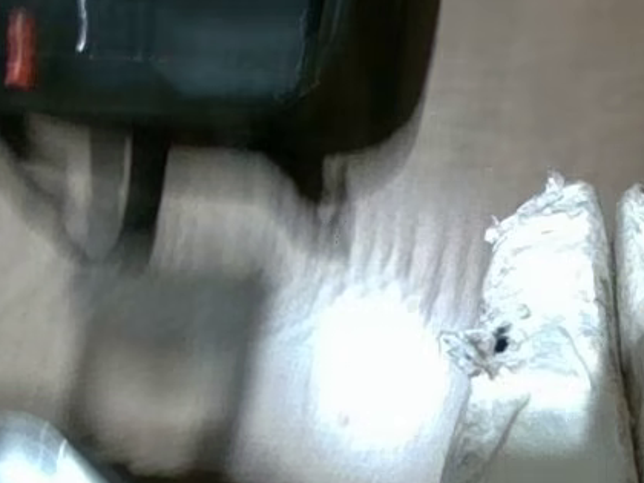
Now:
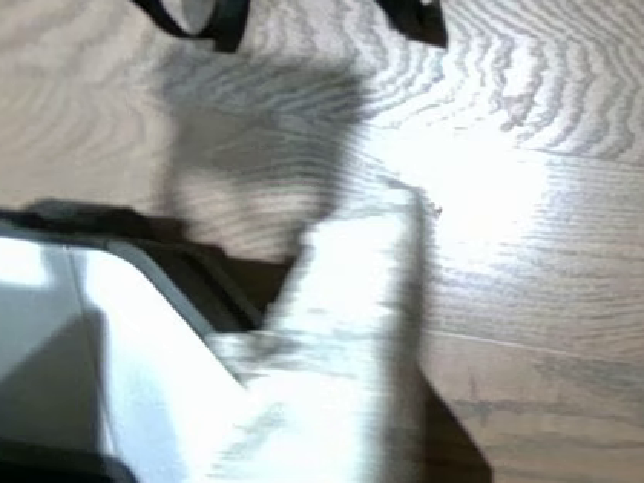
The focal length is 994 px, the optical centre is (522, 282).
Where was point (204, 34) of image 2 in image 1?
[109, 260]
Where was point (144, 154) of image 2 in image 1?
[49, 377]
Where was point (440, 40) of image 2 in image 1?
[342, 256]
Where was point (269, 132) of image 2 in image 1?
[174, 352]
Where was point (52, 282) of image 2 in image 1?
out of view
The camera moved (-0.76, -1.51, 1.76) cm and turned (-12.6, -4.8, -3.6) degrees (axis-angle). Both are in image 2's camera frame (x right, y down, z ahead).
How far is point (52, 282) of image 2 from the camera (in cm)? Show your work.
In image 1: out of view, so can't triangulate
Depth ≈ 44.4 cm
